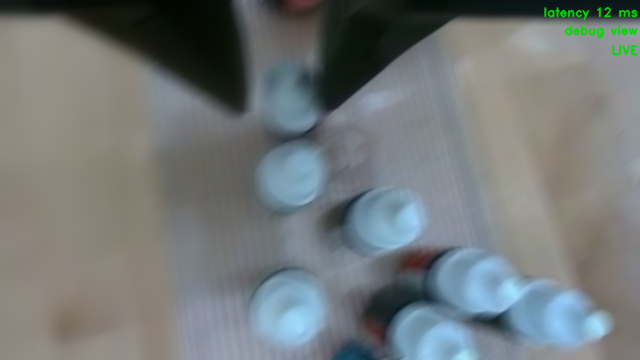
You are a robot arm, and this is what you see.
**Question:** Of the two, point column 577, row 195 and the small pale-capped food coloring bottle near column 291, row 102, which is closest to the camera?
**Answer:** Should be the small pale-capped food coloring bottle near column 291, row 102.

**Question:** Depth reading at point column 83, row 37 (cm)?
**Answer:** I'd estimate 13.1 cm.

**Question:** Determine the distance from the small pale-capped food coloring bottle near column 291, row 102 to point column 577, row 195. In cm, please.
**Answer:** Close to 13.0 cm.

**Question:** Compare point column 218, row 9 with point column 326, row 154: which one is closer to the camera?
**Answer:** Point column 218, row 9 sits closer.

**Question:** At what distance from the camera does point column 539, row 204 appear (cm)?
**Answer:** The camera is 15.4 cm from point column 539, row 204.

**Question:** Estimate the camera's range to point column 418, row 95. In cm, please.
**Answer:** It's roughly 15.2 cm from the lens.

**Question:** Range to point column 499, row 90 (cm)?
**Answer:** That's 15.9 cm.

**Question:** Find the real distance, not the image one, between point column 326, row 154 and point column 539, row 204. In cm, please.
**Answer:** Approximately 8.7 cm.

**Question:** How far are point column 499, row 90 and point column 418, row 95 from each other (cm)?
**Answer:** roughly 3.6 cm

